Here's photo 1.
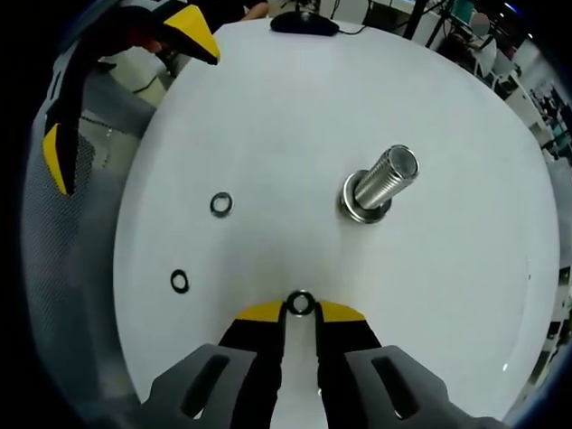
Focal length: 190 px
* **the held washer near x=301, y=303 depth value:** 11.9 cm
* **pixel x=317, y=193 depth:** 13.6 cm
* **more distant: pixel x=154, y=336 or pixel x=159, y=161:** pixel x=159, y=161
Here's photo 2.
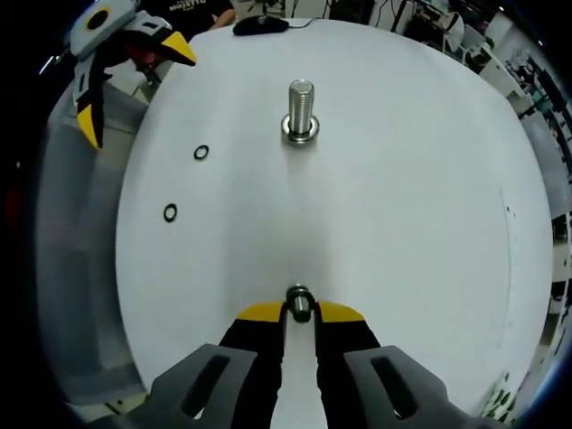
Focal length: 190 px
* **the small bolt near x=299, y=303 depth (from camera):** 11.5 cm
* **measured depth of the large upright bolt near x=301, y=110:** 13.2 cm
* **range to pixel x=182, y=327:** 14.1 cm
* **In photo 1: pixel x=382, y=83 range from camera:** 16.4 cm
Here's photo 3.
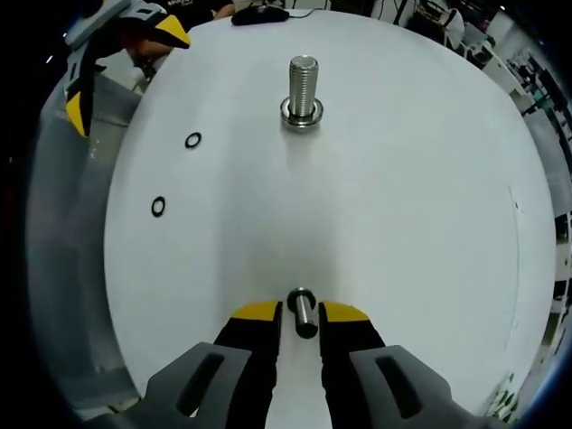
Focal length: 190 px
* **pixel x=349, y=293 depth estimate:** 12.7 cm
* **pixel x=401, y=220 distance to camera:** 13.6 cm
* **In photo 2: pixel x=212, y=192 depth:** 16.9 cm
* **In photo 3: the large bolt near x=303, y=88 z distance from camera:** 11.0 cm
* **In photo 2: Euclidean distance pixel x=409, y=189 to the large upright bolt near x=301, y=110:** 12.9 cm
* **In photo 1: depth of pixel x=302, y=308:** 11.8 cm
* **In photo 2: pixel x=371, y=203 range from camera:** 16.1 cm
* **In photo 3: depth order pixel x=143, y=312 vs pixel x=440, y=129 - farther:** pixel x=440, y=129
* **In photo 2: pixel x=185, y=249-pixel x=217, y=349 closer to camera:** pixel x=217, y=349
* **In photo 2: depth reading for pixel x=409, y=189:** 16.4 cm
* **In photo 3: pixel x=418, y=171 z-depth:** 14.5 cm
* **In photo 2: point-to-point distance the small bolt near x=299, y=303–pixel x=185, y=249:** 11.3 cm
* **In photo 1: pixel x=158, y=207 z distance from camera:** 14.1 cm
